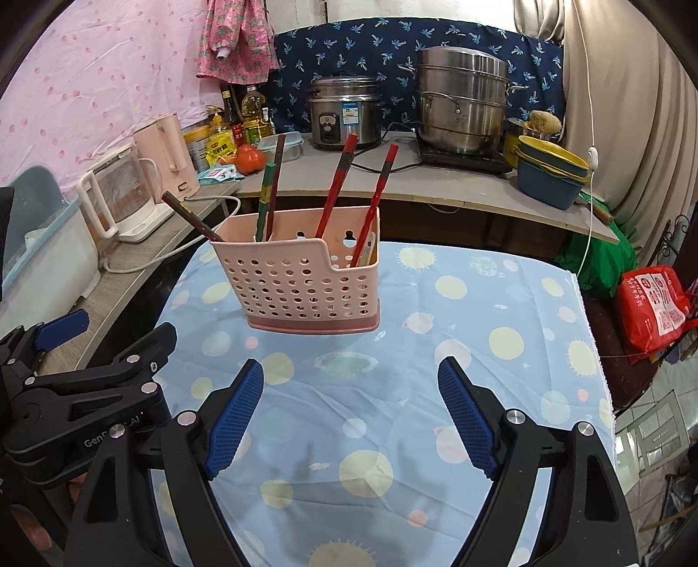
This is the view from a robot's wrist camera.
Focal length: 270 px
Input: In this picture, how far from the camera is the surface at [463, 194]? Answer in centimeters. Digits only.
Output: 56.1
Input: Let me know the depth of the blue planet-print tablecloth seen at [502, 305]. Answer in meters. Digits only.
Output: 0.356
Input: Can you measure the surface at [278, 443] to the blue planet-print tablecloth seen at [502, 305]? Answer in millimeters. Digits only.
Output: 349
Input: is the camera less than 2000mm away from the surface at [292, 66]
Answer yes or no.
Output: yes
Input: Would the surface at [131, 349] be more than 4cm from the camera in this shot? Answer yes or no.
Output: yes
